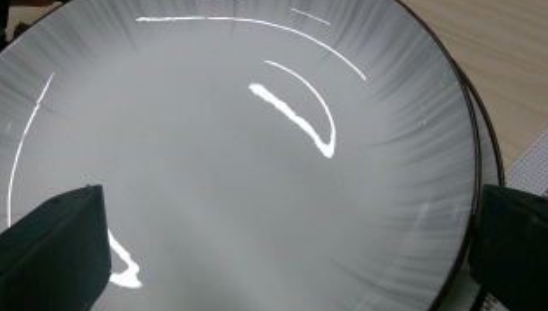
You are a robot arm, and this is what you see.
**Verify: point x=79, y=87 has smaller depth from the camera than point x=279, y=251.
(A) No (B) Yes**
(A) No

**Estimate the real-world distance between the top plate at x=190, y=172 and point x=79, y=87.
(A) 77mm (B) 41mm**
(A) 77mm

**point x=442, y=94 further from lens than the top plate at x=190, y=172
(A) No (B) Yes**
(A) No

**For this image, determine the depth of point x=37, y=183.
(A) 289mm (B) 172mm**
(B) 172mm

